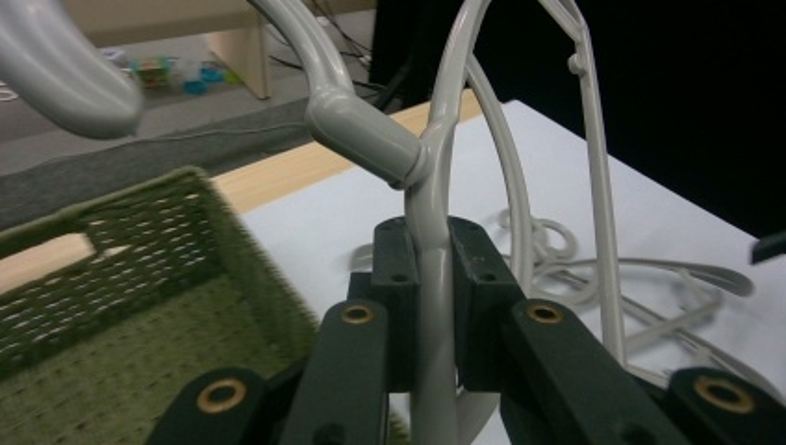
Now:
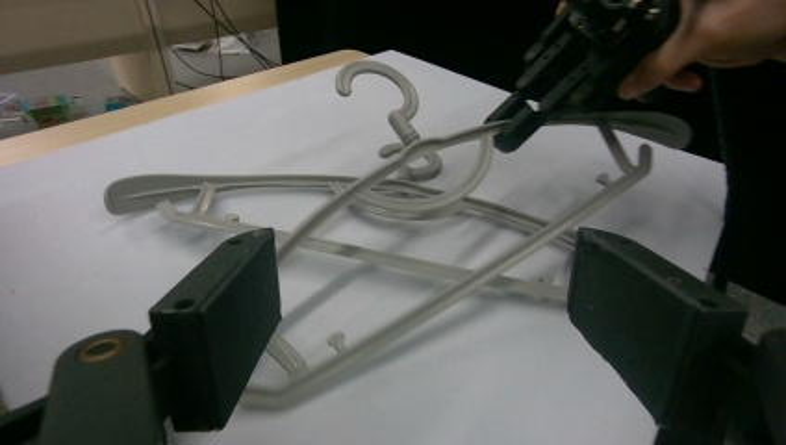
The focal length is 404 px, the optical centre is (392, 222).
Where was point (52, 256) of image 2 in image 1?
[319, 303]
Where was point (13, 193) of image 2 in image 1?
[272, 240]
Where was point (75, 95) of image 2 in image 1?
[172, 55]
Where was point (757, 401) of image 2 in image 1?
on the gripper
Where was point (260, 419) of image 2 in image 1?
out of view
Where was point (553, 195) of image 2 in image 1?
[667, 284]
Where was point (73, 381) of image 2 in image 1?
on the gripper
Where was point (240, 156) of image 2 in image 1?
hidden
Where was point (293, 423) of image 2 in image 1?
out of view
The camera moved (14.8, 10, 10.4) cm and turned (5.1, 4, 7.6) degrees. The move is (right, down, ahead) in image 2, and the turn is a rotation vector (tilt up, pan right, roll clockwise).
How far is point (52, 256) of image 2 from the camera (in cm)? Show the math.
In image 1: (319, 303)
Lens distortion: small
Without the rotation = (319, 303) rotated by (-5.1, -4, -7.6) degrees = (302, 354)
Shift in x = 302 - 52 = 250 px
Pixels from centre = 302 - 392 = -90 px
Depth = (focal length * move right - pixels from centre * move ahead) / shift = (404 * 14.8 - (-90) * 10.4) / 250 = (5979.2 - (-936)) / 250 = 6915.2 / 250 = 27.7 cm
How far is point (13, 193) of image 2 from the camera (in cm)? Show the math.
In image 1: (272, 240)
Lens distortion: small
Without the rotation = (272, 240) rotated by (-5.1, -4, -7.6) degrees = (245, 295)
Shift in x = 245 - 13 = 232 px
Pixels from centre = 245 - 392 = -147 px
Depth = (focal length * move right - pixels from centre * move ahead) / shift = (404 * 14.8 - (-147) * 10.4) / 232 = (5979.2 - (-1528.8)) / 232 = 7508 / 232 = 32.4 cm
